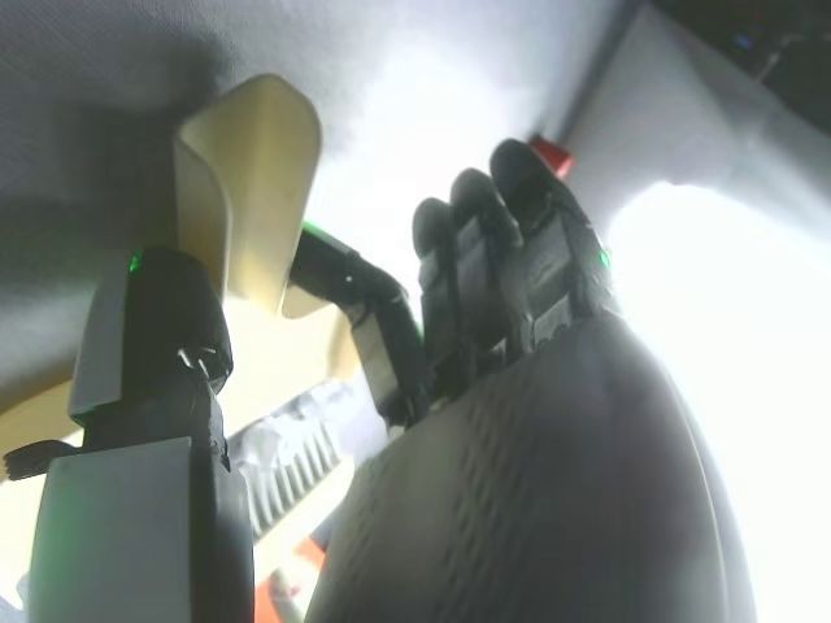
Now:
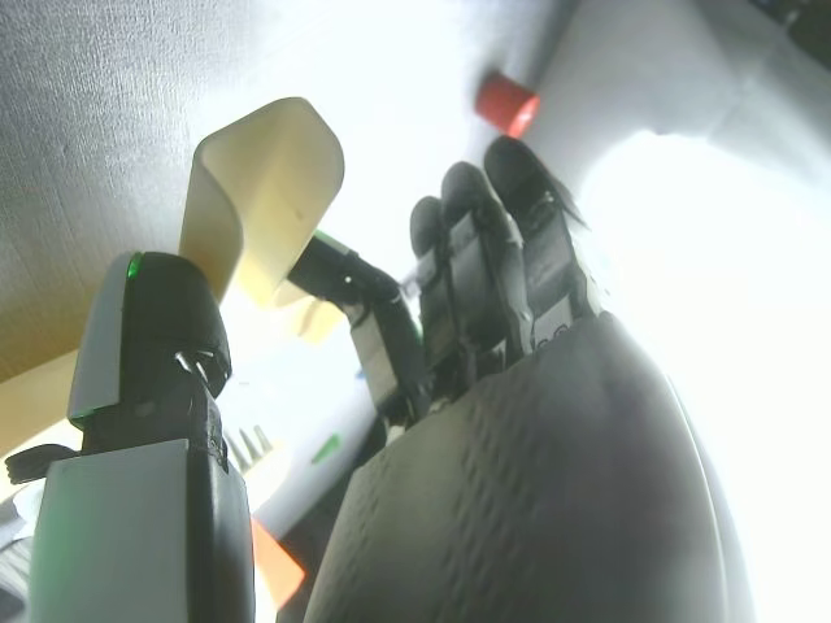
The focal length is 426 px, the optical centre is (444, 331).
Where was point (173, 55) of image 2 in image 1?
[343, 150]
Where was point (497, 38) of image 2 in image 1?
[541, 111]
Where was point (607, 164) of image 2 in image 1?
[628, 209]
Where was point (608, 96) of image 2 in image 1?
[629, 153]
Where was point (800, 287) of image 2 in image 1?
[804, 313]
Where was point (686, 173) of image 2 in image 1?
[699, 217]
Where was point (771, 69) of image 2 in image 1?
[769, 131]
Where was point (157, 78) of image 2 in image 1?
[331, 167]
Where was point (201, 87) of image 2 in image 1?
[353, 171]
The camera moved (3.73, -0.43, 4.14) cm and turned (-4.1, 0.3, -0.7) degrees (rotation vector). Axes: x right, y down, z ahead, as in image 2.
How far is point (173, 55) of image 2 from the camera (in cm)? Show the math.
In image 1: (343, 150)
Lens distortion: small
With the camera's turn undone = (343, 150) rotated by (4.1, -0.3, 0.7) degrees = (340, 111)
Parallax in x = 340 - 173 = 167 px
Pixels from centre = 340 - 444 = -104 px
Depth = (focal length * move right - pixels from centre * move ahead) / parallax = (426 * 3.73 - (-104) * 4.14) / 167 = (1588.98 - (-430.56)) / 167 = 2019.54 / 167 = 12.1 cm
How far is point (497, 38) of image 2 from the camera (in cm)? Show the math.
In image 1: (541, 111)
Lens distortion: small
With the camera's turn undone = (541, 111) rotated by (4.1, -0.3, 0.7) degrees = (546, 72)
Parallax in x = 546 - 497 = 49 px
Pixels from centre = 546 - 444 = 102 px
Depth = (focal length * move right - pixels from centre * move ahead) / parallax = (426 * 3.73 - 102 * 4.14) / 49 = (1588.98 - 422.28) / 49 = 1166.7 / 49 = 23.8 cm
